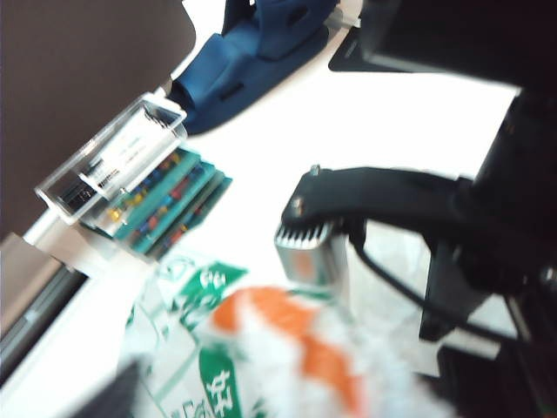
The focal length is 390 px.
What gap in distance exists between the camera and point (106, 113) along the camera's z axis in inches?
22.13

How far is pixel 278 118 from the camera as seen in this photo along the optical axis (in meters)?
0.516

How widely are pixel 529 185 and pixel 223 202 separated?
1.188ft

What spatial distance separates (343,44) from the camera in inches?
21.84

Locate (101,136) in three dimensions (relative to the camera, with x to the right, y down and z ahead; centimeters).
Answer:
(-22.0, -8.8, 47.4)

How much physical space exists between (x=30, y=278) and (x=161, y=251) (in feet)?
0.610

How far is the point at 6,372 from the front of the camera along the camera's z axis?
0.418 m

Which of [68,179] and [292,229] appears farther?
[68,179]

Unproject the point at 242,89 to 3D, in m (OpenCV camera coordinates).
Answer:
(-0.059, -0.163, 0.534)

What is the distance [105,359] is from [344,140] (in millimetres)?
335

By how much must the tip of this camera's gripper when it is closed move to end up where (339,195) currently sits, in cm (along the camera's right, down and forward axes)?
(3.1, -4.4, 6.7)

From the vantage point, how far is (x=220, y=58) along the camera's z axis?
1.735ft

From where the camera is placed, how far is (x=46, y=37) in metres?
0.475

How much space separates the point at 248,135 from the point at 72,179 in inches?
8.45

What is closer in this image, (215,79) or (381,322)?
(381,322)

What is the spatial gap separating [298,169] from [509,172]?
1.058 feet

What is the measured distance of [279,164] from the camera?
46.5 cm

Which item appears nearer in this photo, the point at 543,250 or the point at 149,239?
the point at 543,250

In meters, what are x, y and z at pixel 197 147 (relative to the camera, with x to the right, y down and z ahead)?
(-0.122, -0.086, 0.541)

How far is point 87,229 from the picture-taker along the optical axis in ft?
1.689

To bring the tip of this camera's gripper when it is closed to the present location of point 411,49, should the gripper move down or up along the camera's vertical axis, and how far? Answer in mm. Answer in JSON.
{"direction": "up", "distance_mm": 83}

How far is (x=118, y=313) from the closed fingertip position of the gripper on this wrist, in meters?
0.367

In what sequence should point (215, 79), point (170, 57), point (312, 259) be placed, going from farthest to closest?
point (170, 57), point (215, 79), point (312, 259)

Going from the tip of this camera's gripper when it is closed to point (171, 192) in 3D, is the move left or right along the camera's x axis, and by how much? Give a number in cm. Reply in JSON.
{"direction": "left", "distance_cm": 11.8}

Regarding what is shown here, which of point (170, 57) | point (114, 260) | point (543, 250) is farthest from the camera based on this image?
point (170, 57)

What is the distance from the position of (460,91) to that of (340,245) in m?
0.341

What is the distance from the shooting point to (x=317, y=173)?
184 millimetres
